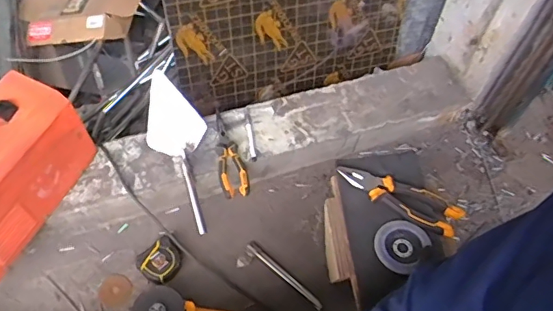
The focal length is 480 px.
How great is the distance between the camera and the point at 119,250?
1.009 meters

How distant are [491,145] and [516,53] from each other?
234 mm

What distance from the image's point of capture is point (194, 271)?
0.961 m

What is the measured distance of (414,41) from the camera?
127.8cm

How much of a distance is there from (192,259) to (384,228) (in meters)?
0.423

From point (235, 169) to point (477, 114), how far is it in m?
0.616

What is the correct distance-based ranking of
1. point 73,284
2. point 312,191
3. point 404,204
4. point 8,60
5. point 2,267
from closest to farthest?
point 404,204 → point 2,267 → point 73,284 → point 312,191 → point 8,60

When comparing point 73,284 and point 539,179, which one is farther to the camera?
point 539,179

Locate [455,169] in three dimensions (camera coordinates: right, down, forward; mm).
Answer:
(416, 32, 1117)

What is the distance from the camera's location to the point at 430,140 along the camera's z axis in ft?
3.785

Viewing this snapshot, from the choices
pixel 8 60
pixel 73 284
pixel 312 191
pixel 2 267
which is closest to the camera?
pixel 2 267

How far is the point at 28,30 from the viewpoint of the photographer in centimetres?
137.2

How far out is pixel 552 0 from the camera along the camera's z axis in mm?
898

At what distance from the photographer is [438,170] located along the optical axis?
1.115 metres

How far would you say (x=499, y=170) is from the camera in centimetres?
111.3

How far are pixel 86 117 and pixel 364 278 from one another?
0.920 meters

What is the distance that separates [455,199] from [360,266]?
47.3cm

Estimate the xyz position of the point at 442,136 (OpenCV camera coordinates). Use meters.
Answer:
(0.398, -0.046, 1.154)

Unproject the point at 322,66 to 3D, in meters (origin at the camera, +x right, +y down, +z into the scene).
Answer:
(0.113, -0.219, 1.188)

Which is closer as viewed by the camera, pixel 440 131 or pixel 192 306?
pixel 192 306

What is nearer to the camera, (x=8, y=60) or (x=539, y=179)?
(x=539, y=179)

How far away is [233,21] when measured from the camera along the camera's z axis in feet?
3.390

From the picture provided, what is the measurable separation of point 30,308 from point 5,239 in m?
0.189
